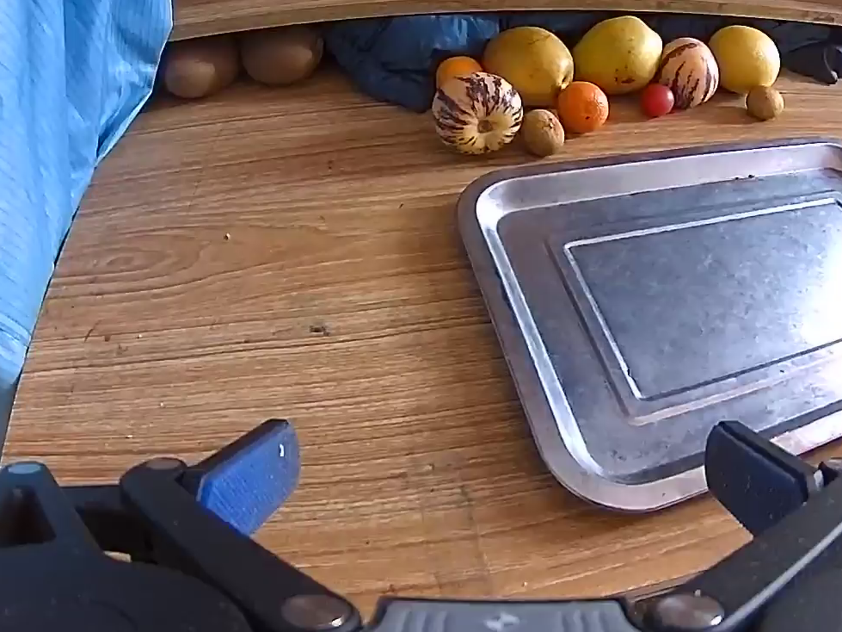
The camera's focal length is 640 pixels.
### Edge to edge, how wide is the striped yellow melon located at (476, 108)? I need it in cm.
Approximately 5.2 centimetres.

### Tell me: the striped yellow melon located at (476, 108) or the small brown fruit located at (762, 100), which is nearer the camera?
The striped yellow melon.

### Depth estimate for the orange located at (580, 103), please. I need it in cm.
Approximately 39.2 centimetres.

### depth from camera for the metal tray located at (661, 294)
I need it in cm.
Approximately 31.5 centimetres.

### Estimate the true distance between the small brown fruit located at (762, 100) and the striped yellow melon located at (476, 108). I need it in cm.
Approximately 22.3 centimetres.

